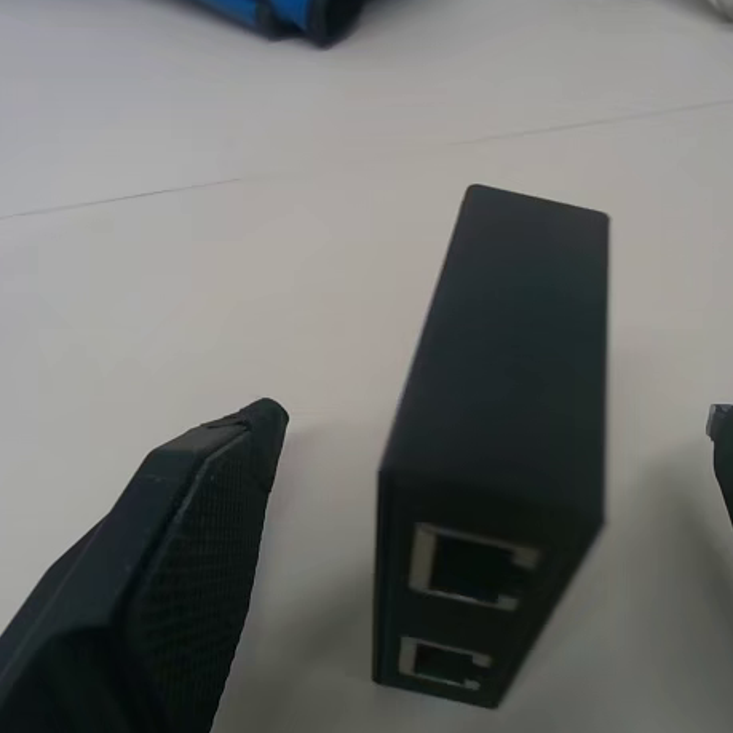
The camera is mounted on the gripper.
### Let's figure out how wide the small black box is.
0.021 metres

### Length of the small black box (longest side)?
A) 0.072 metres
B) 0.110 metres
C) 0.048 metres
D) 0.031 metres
A)

